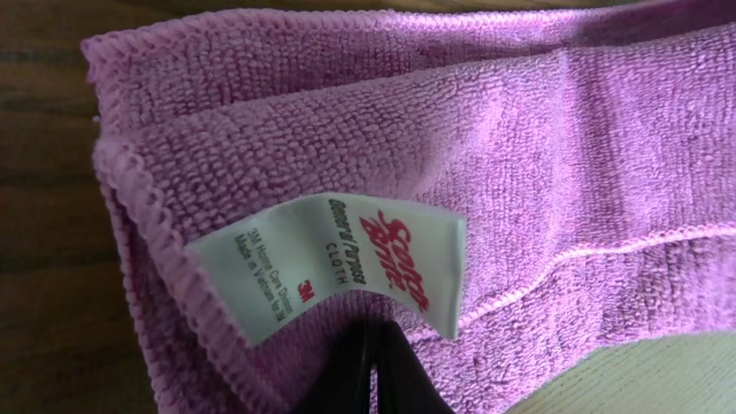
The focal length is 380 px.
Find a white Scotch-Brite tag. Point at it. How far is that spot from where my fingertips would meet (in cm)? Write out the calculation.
Where the fingertips would meet: at (367, 340), depth ~ 9.5 cm
White Scotch-Brite tag: at (330, 243), depth ~ 7.7 cm
Forward = object depth - fingertip depth = 7.7 - 9.5 = -1.8 cm
Right of the fingertips ~ -0.7 cm
Down from the fingertips ~ -2.6 cm
Straight-line distance = sqrt(forward**2 + right**2 + down**2) = sqrt((-1.8)**2 + (-0.7)**2 + (-2.6)**2) = 3.2 cm
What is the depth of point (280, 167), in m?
0.074
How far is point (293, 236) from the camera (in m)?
0.074
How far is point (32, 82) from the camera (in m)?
0.062
